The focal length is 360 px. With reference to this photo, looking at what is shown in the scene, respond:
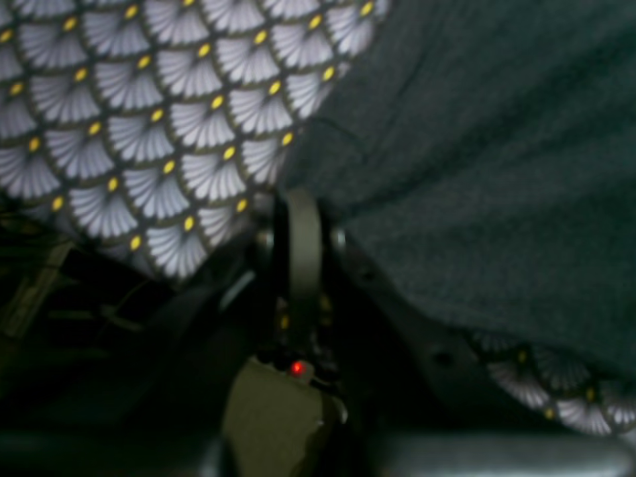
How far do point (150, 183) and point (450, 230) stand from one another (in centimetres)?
14.3

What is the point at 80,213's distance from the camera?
0.16 metres

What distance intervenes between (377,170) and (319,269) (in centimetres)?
8.6

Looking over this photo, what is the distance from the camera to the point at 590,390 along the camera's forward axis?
0.19 meters

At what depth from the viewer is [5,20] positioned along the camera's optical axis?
0.16 meters

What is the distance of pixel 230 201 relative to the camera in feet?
0.56

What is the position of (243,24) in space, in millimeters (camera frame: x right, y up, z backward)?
(-38, 108, -180)

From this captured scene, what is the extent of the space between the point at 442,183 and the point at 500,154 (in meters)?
0.03

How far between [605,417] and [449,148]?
159mm

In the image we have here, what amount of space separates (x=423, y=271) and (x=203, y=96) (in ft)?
0.44

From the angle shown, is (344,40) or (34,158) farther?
(344,40)

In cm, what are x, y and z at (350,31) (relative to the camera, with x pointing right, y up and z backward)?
(1.6, 10.6, -18.7)

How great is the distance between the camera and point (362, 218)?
166mm

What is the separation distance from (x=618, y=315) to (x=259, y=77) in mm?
207

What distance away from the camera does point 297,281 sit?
9.9 cm

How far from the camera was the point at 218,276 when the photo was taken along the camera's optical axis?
0.273ft

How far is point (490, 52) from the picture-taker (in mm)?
188

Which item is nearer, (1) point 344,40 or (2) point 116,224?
(2) point 116,224

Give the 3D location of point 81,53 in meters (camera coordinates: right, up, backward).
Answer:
(-0.115, 0.090, -0.166)

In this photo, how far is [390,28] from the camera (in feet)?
0.63
